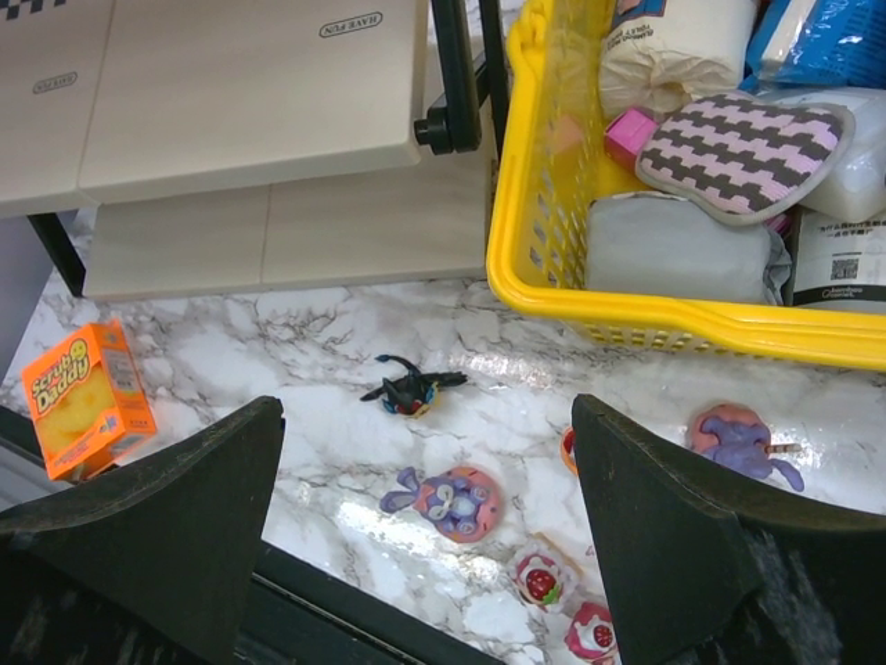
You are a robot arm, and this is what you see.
Q1. Which way, right or left, should the view swing so the shot moves off the purple bunny figurine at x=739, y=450 and onto the black winged toy? Answer in JSON.
A1. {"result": "left"}

Q2. Is the pixel column number of the purple bunny figurine lower than that of the image's centre column? Answer in JSON.
A2. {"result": "no"}

